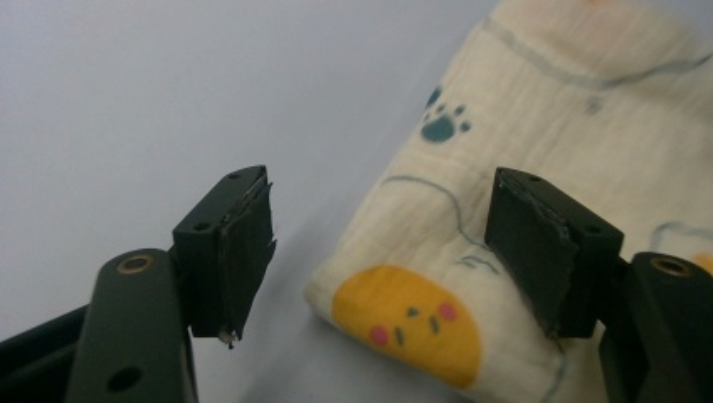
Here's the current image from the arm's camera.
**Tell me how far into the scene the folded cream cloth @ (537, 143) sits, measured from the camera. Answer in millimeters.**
about 103 mm

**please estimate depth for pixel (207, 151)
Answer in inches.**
about 5.5 in

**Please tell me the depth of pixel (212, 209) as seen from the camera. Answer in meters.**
about 0.079 m

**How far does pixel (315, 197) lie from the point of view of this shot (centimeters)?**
about 12.9 cm

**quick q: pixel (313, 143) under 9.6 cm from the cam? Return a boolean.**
false

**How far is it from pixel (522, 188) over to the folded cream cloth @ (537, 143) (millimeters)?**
about 29 mm

